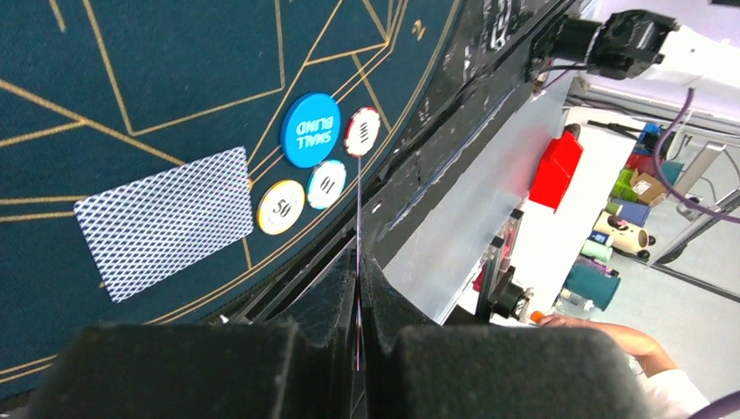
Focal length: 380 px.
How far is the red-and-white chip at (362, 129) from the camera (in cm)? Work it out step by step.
True size: about 3.9 cm
Opposite edges: (356, 156), (368, 108)
Apparent size = sqrt((368 - 356)^2 + (156 - 108)^2) = 49 px
Depth = focal length * true size / apparent size = 380 * 3.9 / 49 = 30.2 cm
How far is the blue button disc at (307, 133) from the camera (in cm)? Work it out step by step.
True size: about 5.0 cm
Opposite edges: (293, 163), (327, 95)
Apparent size = sqrt((327 - 293)^2 + (163 - 95)^2) = 76 px
Depth = focal length * true size / apparent size = 380 * 5.0 / 76 = 25.0 cm
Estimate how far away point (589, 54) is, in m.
0.572
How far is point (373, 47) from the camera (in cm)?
27.0
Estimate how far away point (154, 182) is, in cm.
18.4
